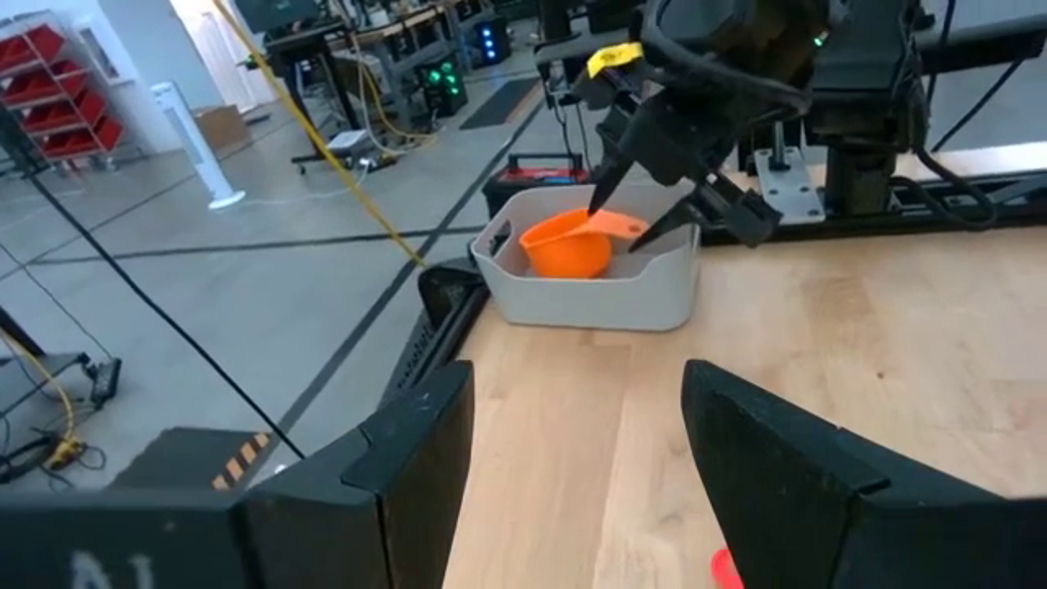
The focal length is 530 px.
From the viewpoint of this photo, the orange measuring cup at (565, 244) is 49.0 centimetres away.
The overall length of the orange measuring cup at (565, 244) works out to 10.3 centimetres.
